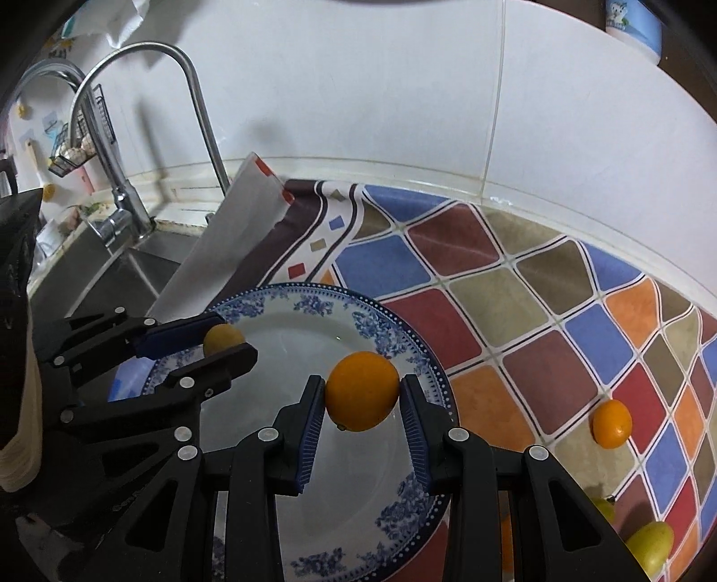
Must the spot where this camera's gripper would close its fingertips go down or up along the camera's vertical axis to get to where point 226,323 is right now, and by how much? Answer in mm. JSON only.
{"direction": "up", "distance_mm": 27}

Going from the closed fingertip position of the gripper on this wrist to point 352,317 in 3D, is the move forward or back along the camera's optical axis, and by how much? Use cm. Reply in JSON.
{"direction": "forward", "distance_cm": 6.4}

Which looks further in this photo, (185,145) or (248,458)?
(185,145)

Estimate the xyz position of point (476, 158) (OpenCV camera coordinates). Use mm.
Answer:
(102, -134, 206)

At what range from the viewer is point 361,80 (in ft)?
0.601

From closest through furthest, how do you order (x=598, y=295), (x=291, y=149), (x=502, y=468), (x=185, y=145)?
(x=502, y=468)
(x=598, y=295)
(x=291, y=149)
(x=185, y=145)

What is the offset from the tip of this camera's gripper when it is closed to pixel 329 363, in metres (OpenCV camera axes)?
(-0.023, 0.000, 0.049)

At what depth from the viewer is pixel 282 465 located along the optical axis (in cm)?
6.6

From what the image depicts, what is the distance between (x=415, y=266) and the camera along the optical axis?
0.774 feet

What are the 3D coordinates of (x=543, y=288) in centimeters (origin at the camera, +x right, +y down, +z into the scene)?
(16.5, -1.7, 21.3)

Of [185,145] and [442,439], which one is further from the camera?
[185,145]

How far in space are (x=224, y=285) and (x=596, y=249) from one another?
0.355 metres

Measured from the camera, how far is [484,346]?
0.184 metres

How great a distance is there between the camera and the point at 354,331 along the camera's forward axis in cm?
18.8

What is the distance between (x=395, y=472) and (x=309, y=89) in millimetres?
317

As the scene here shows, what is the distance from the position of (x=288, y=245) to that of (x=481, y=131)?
21.0cm

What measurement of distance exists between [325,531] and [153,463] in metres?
0.100

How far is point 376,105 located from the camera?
0.655ft

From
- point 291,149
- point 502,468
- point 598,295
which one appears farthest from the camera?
point 291,149

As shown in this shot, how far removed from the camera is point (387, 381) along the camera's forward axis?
111 mm

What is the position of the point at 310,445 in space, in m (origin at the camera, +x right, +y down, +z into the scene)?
(-0.017, 0.045, 0.080)

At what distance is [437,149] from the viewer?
21.5 centimetres

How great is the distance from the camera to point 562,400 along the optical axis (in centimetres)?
15.2

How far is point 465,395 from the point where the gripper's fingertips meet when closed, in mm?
76

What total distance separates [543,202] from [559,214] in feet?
0.069

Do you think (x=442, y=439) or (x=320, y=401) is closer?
(x=442, y=439)

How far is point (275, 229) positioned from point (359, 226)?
0.088 m
